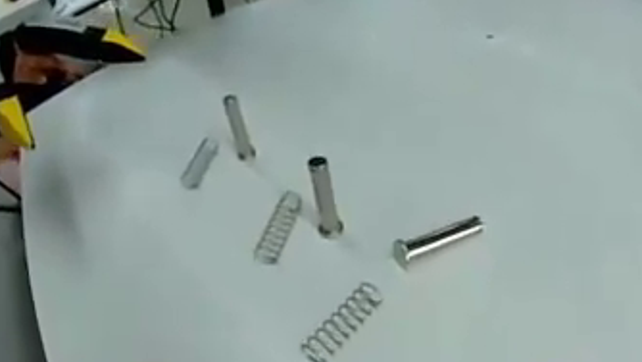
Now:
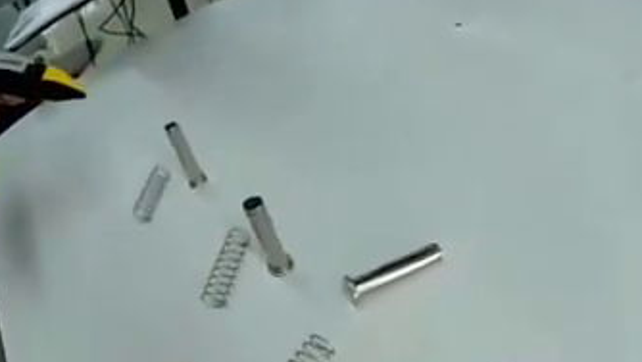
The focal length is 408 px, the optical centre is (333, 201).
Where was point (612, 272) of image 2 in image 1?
[630, 250]
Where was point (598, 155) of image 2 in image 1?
[616, 153]
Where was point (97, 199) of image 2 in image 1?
[141, 167]
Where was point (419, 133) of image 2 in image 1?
[456, 126]
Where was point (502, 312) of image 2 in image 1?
[535, 277]
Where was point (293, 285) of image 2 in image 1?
[343, 247]
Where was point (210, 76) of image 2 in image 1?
[253, 66]
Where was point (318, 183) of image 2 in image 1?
[364, 162]
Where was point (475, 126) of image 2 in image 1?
[506, 122]
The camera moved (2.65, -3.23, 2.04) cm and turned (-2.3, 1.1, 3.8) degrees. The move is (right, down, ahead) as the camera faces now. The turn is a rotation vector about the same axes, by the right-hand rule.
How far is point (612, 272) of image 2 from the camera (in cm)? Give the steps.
Same point in image 1: (630, 250)
Lens distortion: too large to triangulate
Depth by eye ≈ 20.3 cm
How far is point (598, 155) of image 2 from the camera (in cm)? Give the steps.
Same point in image 1: (616, 153)
Lens distortion: too large to triangulate
Depth by eye ≈ 27.3 cm
